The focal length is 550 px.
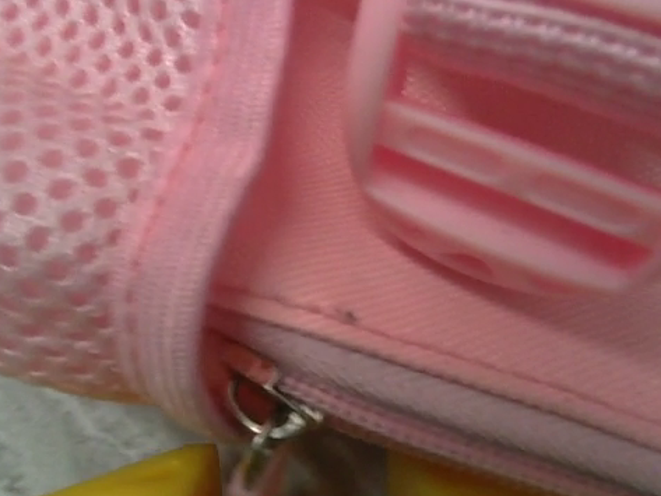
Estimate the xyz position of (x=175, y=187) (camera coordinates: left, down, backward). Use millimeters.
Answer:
(17, -7, -59)

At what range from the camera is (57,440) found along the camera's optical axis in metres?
0.098

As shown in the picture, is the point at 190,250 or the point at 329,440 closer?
the point at 190,250

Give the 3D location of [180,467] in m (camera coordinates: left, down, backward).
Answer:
(0.022, 0.032, -0.078)

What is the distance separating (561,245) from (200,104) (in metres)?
0.041

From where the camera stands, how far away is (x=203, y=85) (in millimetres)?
60

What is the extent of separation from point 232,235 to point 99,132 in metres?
0.019

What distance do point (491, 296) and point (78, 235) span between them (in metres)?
0.046

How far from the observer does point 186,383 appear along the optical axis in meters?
0.060

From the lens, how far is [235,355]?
0.062 metres

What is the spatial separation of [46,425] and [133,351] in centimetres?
5.4

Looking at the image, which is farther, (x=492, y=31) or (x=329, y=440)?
(x=329, y=440)

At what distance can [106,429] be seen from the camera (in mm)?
101

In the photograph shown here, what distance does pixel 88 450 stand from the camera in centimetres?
9.7

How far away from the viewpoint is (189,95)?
6.1cm

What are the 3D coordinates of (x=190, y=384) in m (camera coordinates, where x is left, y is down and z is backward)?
(0.016, 0.015, -0.060)

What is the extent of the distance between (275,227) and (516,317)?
29mm

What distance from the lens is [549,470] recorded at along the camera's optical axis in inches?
2.41

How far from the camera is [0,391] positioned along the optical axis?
0.336 ft
